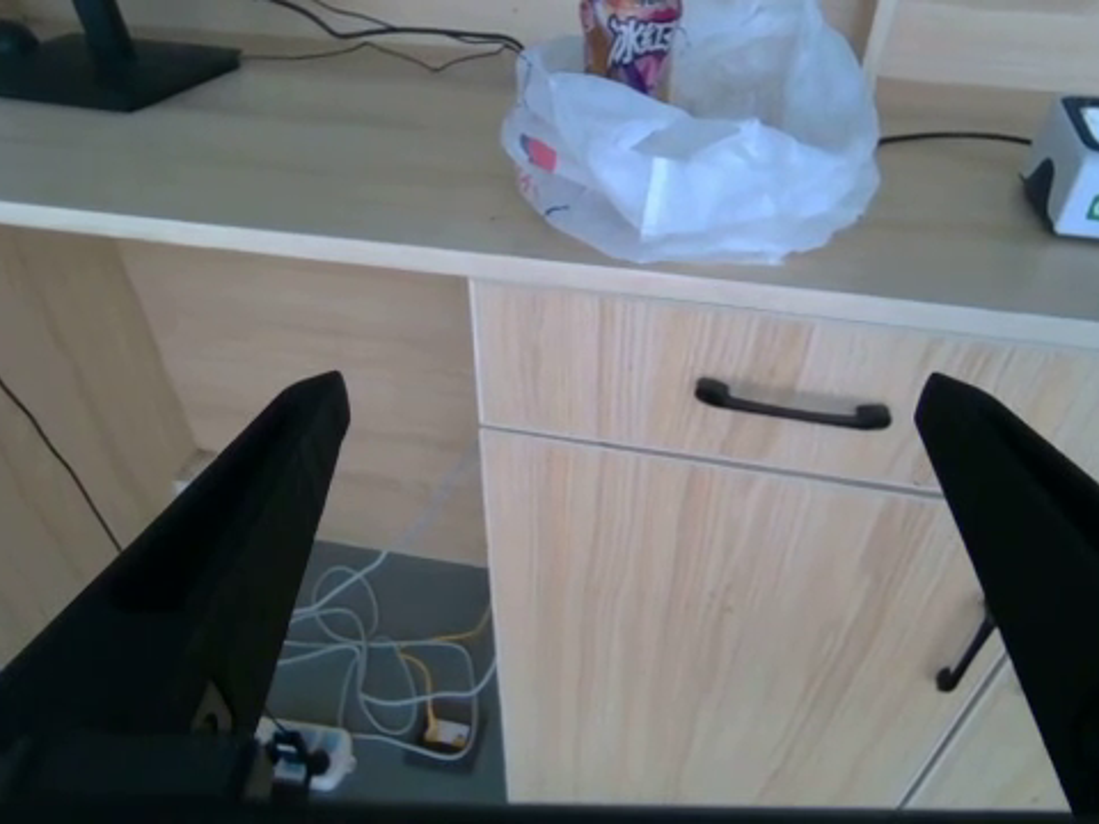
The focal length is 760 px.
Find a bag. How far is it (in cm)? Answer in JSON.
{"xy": [724, 175], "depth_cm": 36.5}
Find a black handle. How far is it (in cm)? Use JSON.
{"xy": [871, 420], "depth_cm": 45.0}
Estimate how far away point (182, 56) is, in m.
0.705
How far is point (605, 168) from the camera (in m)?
0.384
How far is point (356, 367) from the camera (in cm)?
106.9
